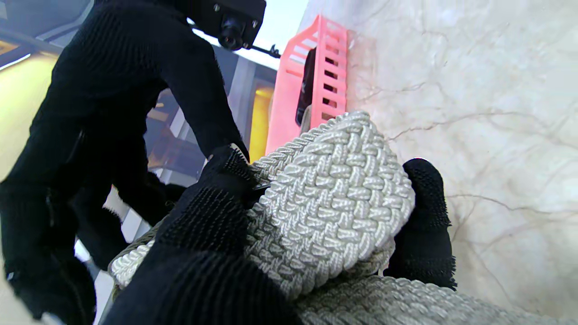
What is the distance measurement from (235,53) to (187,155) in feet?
1.850

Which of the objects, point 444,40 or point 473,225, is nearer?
point 473,225

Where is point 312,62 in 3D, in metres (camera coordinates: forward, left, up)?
(0.409, -0.049, 0.180)

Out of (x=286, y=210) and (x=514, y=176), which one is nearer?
(x=286, y=210)

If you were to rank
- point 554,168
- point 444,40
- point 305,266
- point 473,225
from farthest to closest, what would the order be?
point 444,40
point 473,225
point 554,168
point 305,266

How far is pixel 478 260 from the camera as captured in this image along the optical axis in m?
0.147

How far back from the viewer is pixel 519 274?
127 mm

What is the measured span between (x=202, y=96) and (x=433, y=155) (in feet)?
0.577

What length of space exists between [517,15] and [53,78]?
0.266m

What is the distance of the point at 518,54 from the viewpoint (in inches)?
5.96

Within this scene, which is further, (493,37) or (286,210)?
(493,37)

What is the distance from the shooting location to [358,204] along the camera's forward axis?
0.077 meters

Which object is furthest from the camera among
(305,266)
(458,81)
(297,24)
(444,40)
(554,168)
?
(297,24)

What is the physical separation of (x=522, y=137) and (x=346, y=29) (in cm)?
33.8

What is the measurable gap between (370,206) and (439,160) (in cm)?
14.6

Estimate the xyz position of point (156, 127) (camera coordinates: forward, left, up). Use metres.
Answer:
(0.616, 0.315, 0.109)

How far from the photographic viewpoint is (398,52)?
0.865 ft

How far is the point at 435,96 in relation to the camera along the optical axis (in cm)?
20.5

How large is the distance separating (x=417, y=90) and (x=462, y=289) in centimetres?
16.5

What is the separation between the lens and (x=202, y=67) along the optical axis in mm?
121

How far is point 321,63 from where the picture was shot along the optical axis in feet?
1.149

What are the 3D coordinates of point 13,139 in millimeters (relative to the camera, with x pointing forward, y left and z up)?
(434, 482, 56)

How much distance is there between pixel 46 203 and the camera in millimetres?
98
